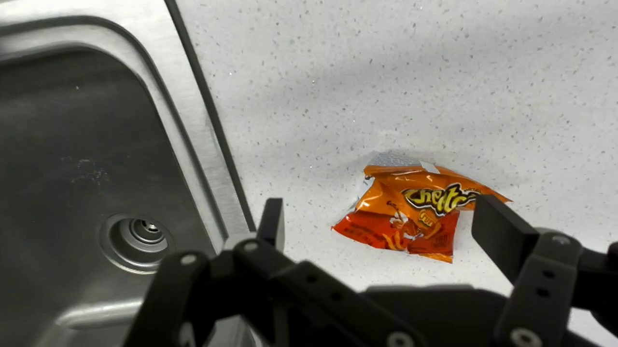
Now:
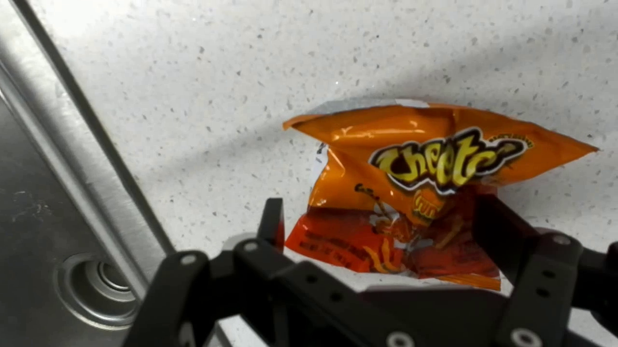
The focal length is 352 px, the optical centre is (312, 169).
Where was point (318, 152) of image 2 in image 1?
[366, 178]
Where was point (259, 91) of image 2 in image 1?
[336, 138]
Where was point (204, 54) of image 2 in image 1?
[307, 113]
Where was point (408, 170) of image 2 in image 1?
[419, 198]
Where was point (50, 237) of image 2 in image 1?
[103, 198]
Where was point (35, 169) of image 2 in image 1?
[104, 144]
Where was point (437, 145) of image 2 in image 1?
[440, 191]
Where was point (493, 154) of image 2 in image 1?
[465, 198]
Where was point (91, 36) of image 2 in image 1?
[237, 92]
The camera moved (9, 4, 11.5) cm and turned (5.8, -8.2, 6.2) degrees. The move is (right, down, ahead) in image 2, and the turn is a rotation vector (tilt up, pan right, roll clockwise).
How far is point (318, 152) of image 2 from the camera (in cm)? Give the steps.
Same point in image 1: (366, 178)
Lens distortion: small
Corrected for the turn = (366, 178) rotated by (-5.8, 8.2, -6.2) degrees = (422, 206)
Parallax in x = 422 − 318 = 104 px
Pixels from centre = 422 − 312 = 110 px
Depth = (focal length × move right − pixels from centre × move ahead) / parallax = (352 × 9 − 110 × 11.5) / 104 = (3168 − 1265) / 104 = 1903 / 104 = 18.3 cm
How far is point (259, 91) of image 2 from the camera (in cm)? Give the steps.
Same point in image 1: (336, 138)
Lens distortion: small
Corrected for the turn = (336, 138) rotated by (-5.8, 8.2, -6.2) degrees = (386, 168)
Parallax in x = 386 − 259 = 127 px
Pixels from centre = 386 − 312 = 74 px
Depth = (focal length × move right − pixels from centre × move ahead) / parallax = (352 × 9 − 74 × 11.5) / 127 = (3168 − 851) / 127 = 2317 / 127 = 18.2 cm
